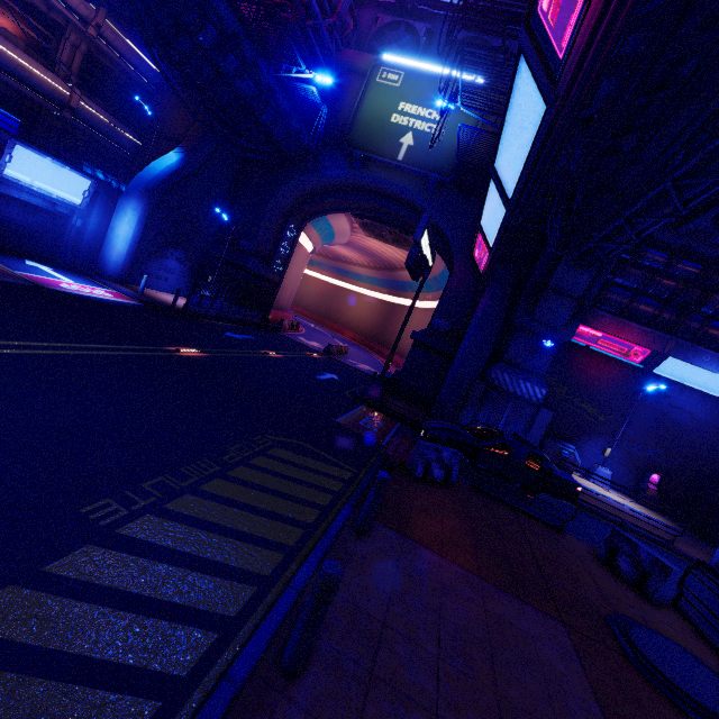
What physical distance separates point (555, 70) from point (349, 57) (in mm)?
21841

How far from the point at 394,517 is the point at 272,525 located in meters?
2.51

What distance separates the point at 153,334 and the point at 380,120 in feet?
60.5

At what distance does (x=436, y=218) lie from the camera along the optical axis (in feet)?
74.2

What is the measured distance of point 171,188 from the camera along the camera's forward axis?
20562mm

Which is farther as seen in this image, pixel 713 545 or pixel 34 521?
pixel 713 545

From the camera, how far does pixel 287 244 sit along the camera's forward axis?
28.5 metres

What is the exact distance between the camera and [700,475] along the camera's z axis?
1922 cm

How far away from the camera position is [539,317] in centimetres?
1827

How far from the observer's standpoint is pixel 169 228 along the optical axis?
70.6 ft

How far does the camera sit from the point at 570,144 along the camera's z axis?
12500 millimetres

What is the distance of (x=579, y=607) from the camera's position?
6.52 meters

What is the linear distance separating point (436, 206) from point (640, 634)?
68.8 ft

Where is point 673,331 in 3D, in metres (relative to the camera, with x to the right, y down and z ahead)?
(16.53, -1.45, 18.92)

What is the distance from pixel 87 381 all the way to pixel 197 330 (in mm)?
9717

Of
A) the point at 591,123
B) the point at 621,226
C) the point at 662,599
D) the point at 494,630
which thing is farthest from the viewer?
the point at 621,226

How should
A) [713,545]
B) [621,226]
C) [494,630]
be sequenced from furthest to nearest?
[713,545] → [621,226] → [494,630]

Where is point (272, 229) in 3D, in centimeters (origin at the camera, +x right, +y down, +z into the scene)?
(-629, -937, 2597)

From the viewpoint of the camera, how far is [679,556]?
13305mm

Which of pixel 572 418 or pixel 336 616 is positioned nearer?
pixel 336 616

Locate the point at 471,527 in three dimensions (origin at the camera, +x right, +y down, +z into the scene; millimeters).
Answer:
(2462, 3699, 7918)

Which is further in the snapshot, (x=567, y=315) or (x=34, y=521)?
(x=567, y=315)

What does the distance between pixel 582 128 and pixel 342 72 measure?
61.9 feet
